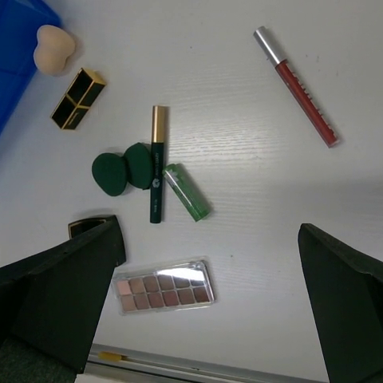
The separation between the fingertips and the red pencil near (x=297, y=86) measures 20 cm.
